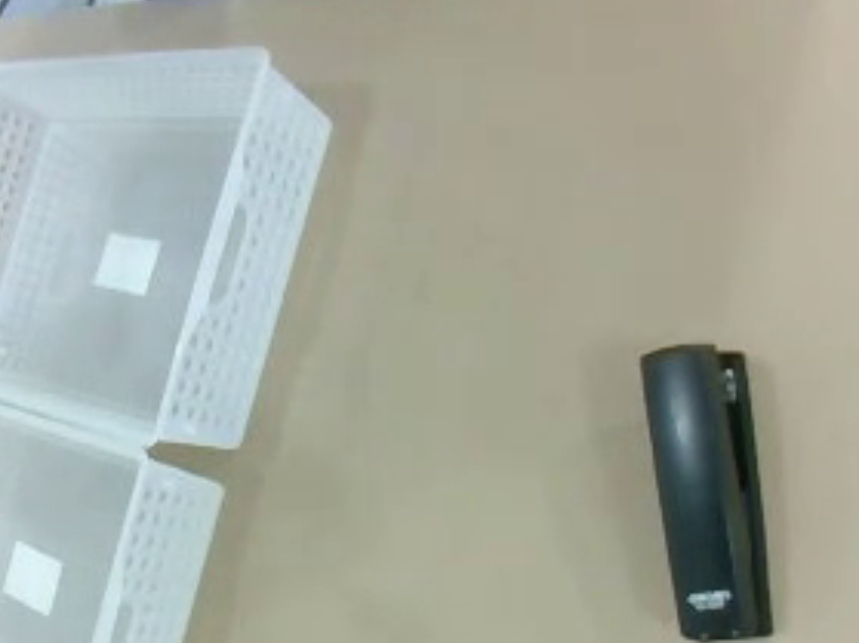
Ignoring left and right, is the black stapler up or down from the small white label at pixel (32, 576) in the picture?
up

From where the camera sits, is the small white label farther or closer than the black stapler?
farther

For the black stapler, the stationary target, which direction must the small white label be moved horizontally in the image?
right

